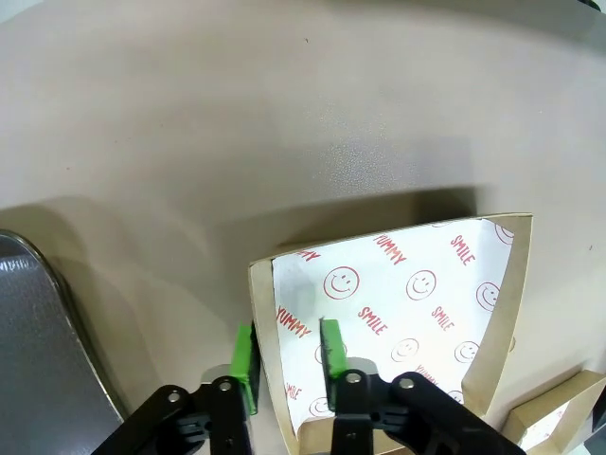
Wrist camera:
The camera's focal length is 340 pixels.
What is the depth value of the empty box located at (502, 300), in inches?
=> Looks like 6.6 inches.
The loose printed paper located at (407, 285) — depth, in inches?
=> I'd estimate 6.9 inches.
For this image, determine the depth of point (529, 27). [inches]
=> Point (529, 27) sits about 5.4 inches away.
Find the distance between point (158, 243) and the camera. [inches]
=> Around 5.9 inches.
What distance separates point (154, 315) from the camera, in inches?
=> It's 6.4 inches away.
the depth at point (471, 190), in inches?
=> Roughly 6.5 inches from the viewpoint.
Is point (370, 410) nearer than 5.7 inches to the camera or not?
=> Yes.
What's the camera's distance to point (196, 405), in inches?
=> That's 3.6 inches.
